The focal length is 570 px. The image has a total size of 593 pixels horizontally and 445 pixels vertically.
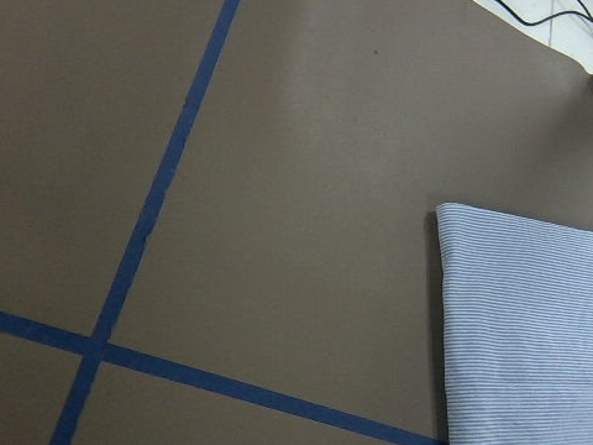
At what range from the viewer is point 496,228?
0.46 metres

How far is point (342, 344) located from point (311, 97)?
181 millimetres

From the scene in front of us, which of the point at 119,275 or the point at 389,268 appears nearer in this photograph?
the point at 119,275

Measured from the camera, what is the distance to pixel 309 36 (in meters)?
0.44

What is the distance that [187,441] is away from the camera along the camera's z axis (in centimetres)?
32.1

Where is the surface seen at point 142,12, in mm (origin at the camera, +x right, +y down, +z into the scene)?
(-101, -139, 388)

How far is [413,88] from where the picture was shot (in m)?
0.47

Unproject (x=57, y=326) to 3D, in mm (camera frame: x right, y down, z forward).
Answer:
(-126, 55, 312)

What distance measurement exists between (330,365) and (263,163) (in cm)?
14.1

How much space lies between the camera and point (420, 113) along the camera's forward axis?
1.533 feet

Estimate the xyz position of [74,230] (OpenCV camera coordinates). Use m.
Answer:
(-0.124, 0.005, 0.330)

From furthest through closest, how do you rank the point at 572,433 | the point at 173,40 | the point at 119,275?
the point at 572,433 > the point at 173,40 > the point at 119,275

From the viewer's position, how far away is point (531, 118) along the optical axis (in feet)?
1.72

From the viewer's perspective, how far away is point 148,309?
13.13 inches

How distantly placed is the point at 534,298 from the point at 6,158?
0.39 m

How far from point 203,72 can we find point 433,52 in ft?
0.70

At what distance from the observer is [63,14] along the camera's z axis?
365 mm

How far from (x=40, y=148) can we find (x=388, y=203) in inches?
9.22

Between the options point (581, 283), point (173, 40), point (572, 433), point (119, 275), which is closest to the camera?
point (119, 275)

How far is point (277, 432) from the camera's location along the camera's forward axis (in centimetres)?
34.3

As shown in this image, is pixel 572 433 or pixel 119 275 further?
pixel 572 433

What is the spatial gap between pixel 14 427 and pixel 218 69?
24.7 centimetres

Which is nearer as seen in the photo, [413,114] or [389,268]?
[389,268]
